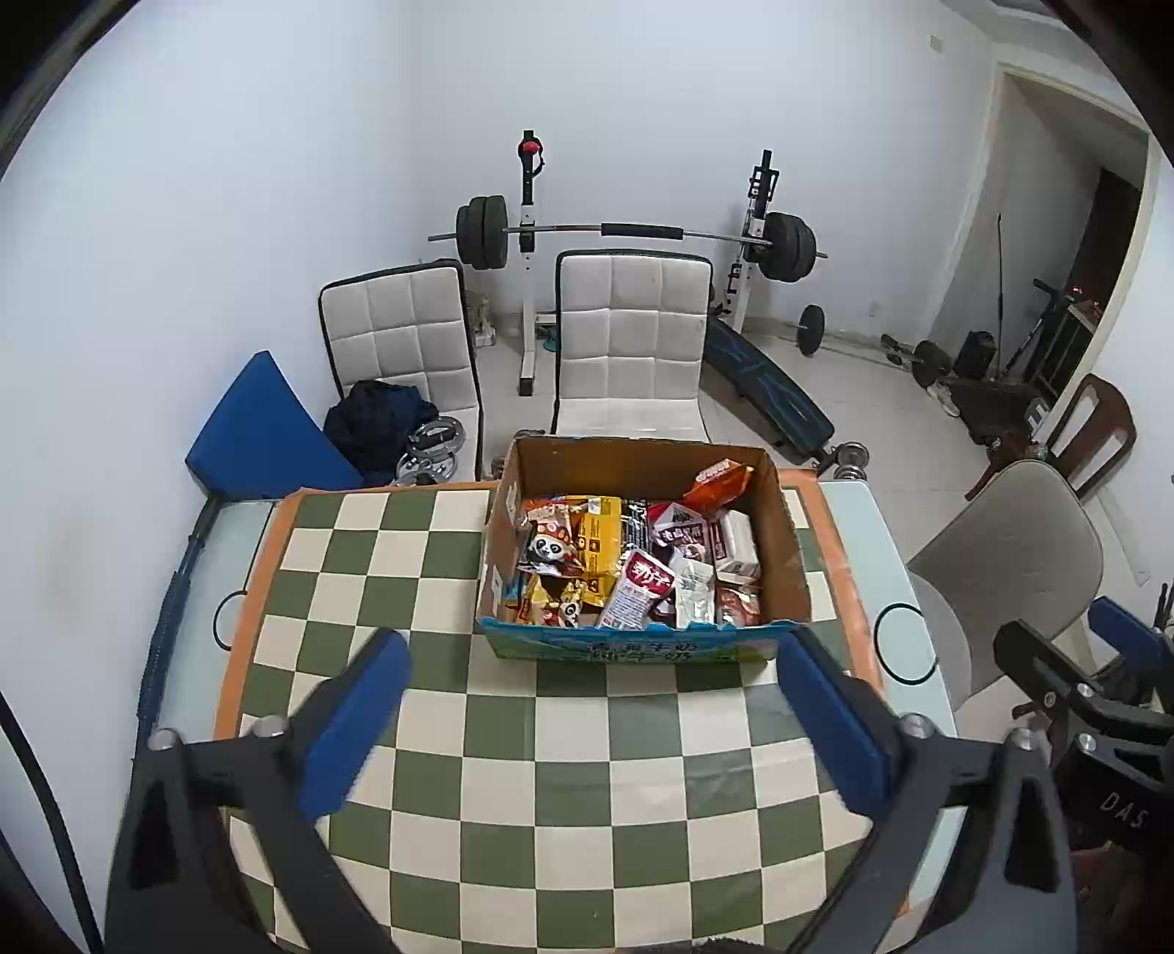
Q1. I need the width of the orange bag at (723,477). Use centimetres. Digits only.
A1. 5.7

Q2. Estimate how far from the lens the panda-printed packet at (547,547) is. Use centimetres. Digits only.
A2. 52.6

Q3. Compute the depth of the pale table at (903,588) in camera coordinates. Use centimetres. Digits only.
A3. 56.4

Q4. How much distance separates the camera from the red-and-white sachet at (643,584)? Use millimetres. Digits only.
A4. 521

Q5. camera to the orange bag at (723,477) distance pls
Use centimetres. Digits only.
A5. 54.4

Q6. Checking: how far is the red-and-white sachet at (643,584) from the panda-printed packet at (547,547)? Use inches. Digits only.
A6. 4.7

